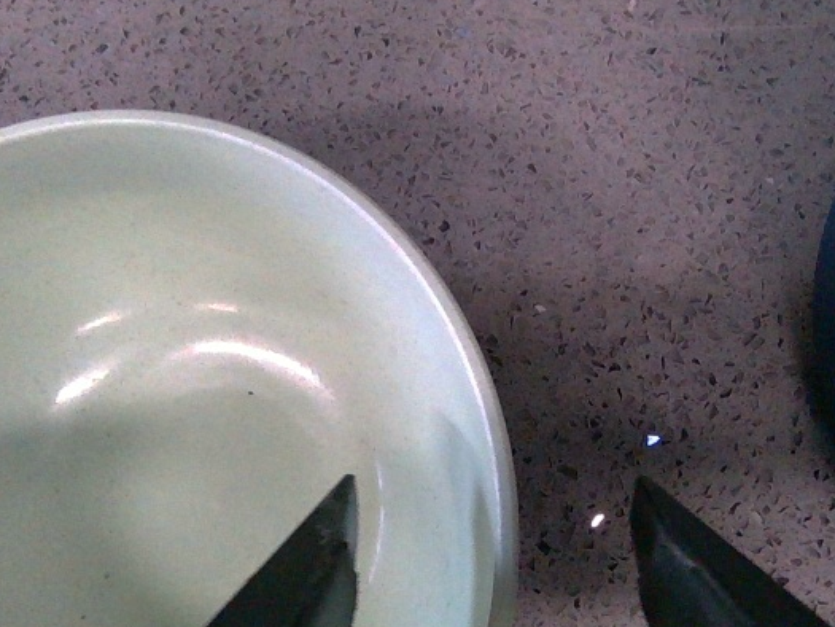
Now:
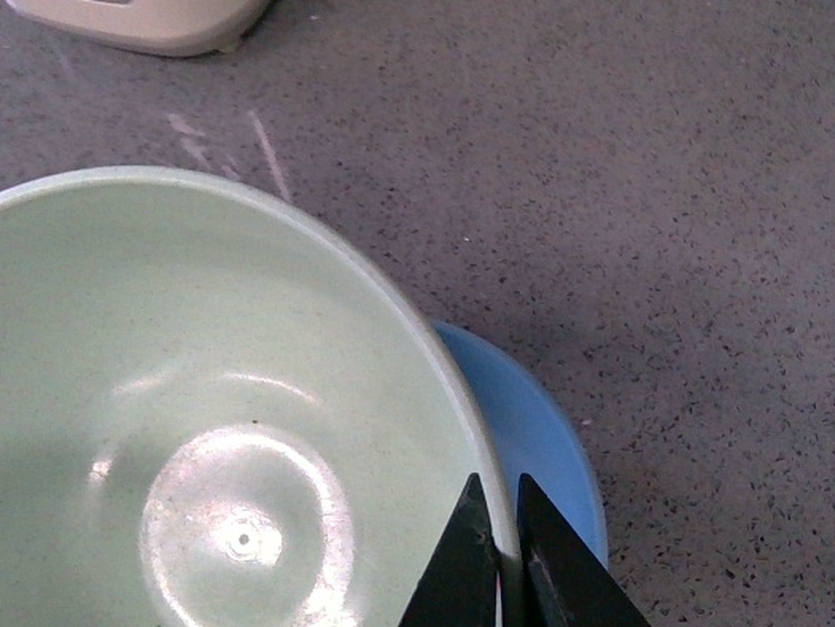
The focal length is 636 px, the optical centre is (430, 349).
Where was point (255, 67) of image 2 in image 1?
out of view
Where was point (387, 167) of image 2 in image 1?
out of view
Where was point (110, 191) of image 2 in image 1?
moved
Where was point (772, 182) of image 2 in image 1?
out of view
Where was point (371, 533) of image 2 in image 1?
moved
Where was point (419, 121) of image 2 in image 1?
out of view
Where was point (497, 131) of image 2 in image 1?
out of view
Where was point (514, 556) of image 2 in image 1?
on the gripper
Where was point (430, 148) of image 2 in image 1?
out of view
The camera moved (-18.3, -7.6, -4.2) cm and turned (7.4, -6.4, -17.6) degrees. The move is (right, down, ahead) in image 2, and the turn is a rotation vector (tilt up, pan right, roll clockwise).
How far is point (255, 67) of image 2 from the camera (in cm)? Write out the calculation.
Same point in image 1: out of view, so can't triangulate
Estimated depth ~ 31.3 cm
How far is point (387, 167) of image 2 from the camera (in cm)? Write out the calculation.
Same point in image 1: out of view, so can't triangulate
Estimated depth ~ 28.4 cm
